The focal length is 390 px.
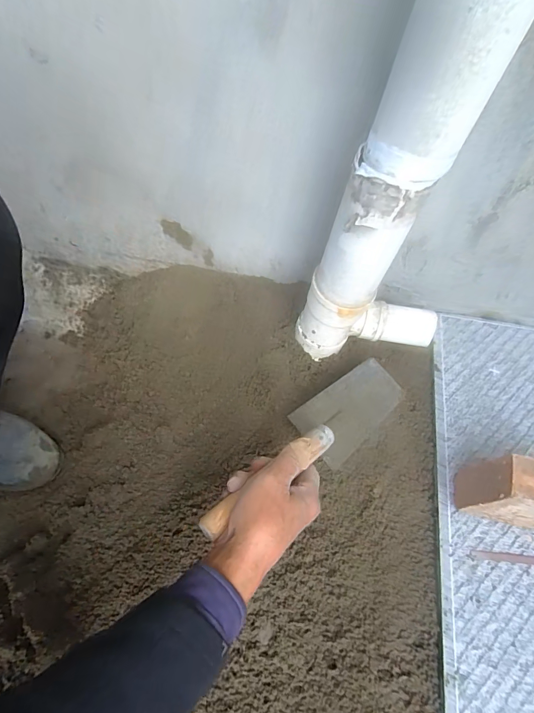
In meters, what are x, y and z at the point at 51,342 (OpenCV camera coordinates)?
(-0.349, -0.017, 0.627)

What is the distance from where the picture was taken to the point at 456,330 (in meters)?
0.640

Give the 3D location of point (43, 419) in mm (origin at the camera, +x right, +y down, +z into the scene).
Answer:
(-333, 98, 561)

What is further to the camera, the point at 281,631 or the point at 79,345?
the point at 79,345

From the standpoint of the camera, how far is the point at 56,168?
1.743ft

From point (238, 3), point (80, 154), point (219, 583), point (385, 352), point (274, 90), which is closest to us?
point (219, 583)

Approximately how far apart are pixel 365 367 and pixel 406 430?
0.110 meters

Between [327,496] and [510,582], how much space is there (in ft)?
0.778

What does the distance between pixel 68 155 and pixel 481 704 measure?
31.18 inches

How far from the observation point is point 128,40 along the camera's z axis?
16.19 inches

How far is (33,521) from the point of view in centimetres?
48.6

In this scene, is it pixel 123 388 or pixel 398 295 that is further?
pixel 398 295

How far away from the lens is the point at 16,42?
0.426 m

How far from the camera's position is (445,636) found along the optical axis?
41.3cm

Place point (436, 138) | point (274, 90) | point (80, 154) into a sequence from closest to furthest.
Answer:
point (436, 138), point (274, 90), point (80, 154)

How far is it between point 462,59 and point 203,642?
0.420m

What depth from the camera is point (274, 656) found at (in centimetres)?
38.7

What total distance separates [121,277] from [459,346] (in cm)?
56.4

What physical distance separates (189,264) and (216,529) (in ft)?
1.438

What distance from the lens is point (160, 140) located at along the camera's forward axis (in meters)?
0.487

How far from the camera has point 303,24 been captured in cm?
38.7

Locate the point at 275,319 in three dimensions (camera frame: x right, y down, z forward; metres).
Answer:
(0.011, -0.048, 0.614)

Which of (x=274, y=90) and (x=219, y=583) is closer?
(x=219, y=583)
